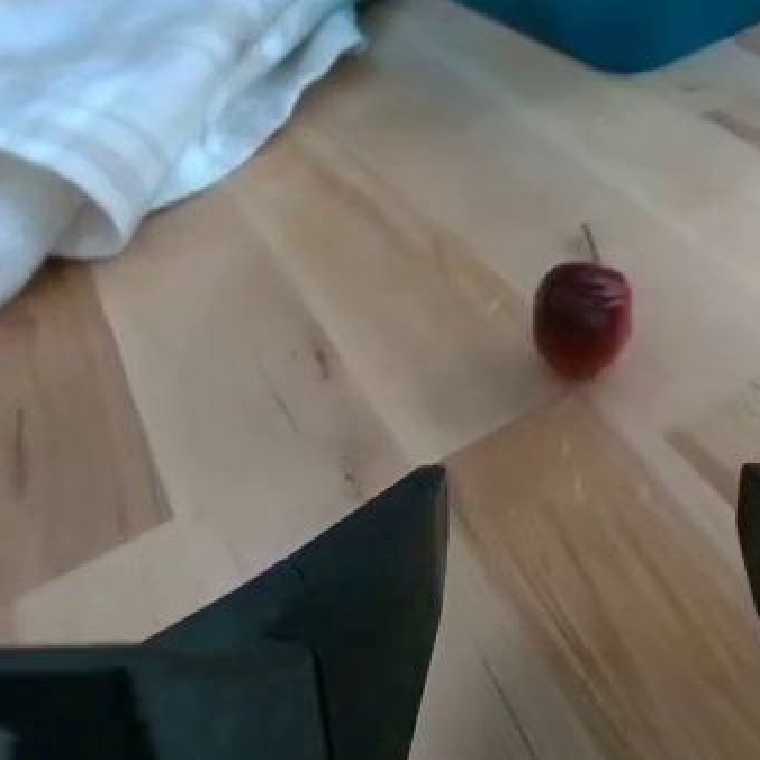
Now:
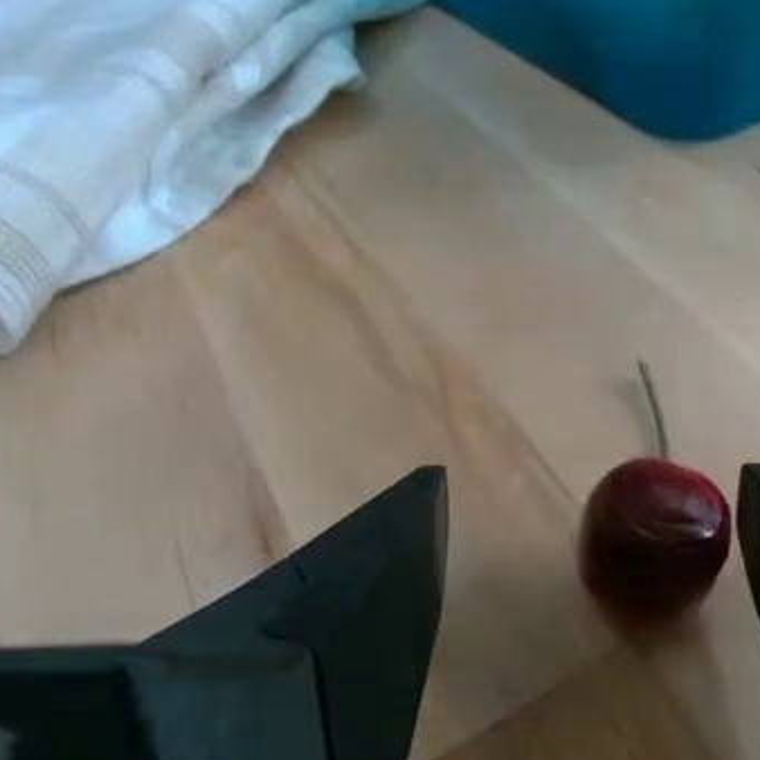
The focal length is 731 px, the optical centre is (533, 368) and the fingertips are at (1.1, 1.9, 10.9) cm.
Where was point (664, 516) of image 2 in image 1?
[585, 285]
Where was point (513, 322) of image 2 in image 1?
[493, 210]
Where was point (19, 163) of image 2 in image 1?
[119, 113]
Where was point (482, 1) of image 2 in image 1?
out of view
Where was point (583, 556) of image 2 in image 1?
[535, 333]
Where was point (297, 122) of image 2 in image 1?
[315, 80]
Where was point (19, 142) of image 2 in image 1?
[116, 98]
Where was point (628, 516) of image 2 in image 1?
[562, 291]
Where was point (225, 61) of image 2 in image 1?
[256, 35]
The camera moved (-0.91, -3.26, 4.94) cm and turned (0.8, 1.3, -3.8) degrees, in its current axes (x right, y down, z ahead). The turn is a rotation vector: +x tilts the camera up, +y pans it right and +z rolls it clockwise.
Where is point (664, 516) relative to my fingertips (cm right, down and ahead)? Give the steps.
Same point in image 1: (585, 285)
Lens distortion: small
Corrected for the turn = (585, 285) rotated by (-0.8, -1.3, 3.8) degrees = (573, 298)
Shift in y = 298 - 516 = -218 px
Pixels from centre = 298 - 368 = -70 px
Depth = (focal length · move down - pixels from centre · move ahead) / shift = (731 · (-3.26) - (-70) · 4.94) / (-218) = (-2383.06 - (-345.8)) / (-218) = -2037.26 / (-218) = 9.3 cm
Right of the camera = (x - centre x) · depth / focal length = (664 - 533) · 9.3 / 731 = 1.7 cm
Down from the camera = (y - centre y) · depth / focal length = (516 - 368) · 9.3 / 731 = 1.9 cm
Offset = (right, down, depth) - fingertips = (1.7, 1.9, 9.3) - (1.1, 1.9, 10.9) = (0.6, 0.0, -1.6) cm
If I closed now, would that point be between the fingertips? yes
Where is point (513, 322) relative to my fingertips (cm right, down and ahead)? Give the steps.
Same point in image 1: (493, 210)
Lens distortion: small
Corrected for the turn = (493, 210) rotated by (-0.8, -1.3, 3.8) degrees = (487, 218)
Shift in y = 218 - 322 = -104 px
Pixels from centre = 218 - 368 = -150 px
Depth = (focal length · move down - pixels from centre · move ahead) / shift = (731 · (-3.26) - (-150) · 4.94) / (-104) = (-2383.06 - (-741)) / (-104) = -1642.06 / (-104) = 15.8 cm
Right of the camera = (x - centre x) · depth / focal length = (513 - 533) · 15.8 / 731 = -0.4 cm
Down from the camera = (y - centre y) · depth / focal length = (322 - 368) · 15.8 / 731 = -1.0 cm
Offset = (right, down, depth) - fingertips = (-0.4, -1.0, 15.8) - (1.1, 1.9, 10.9) = (-1.5, -2.9, 4.9) cm
If I closed now, would that point be between the fingertips? no
